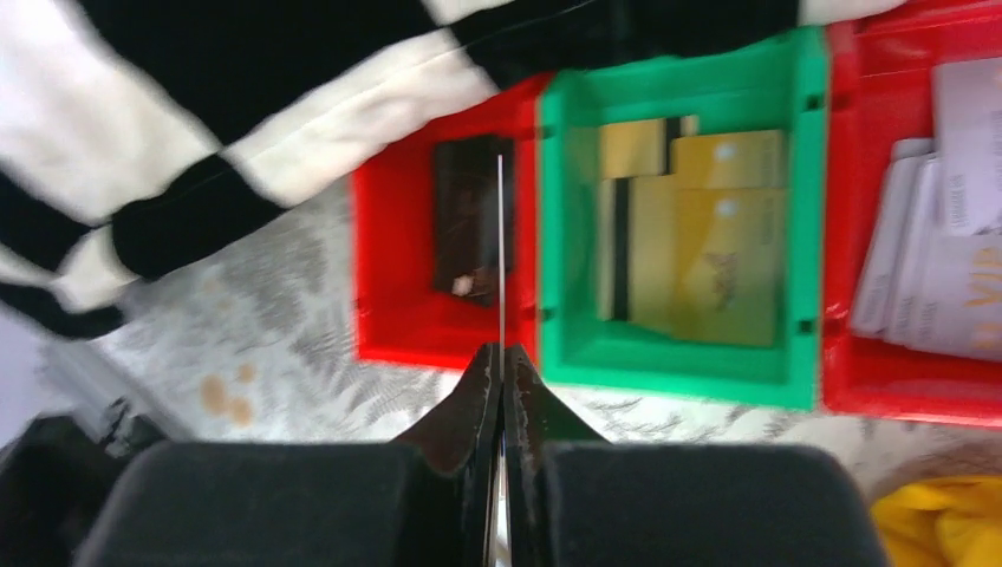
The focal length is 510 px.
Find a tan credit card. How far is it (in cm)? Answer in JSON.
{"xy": [721, 160], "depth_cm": 28.0}
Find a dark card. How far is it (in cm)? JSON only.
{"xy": [468, 247], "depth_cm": 34.5}
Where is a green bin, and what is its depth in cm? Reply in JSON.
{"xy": [756, 88], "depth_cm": 27.0}
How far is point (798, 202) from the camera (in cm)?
20.4
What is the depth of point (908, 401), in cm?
19.6
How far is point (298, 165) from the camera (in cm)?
28.9
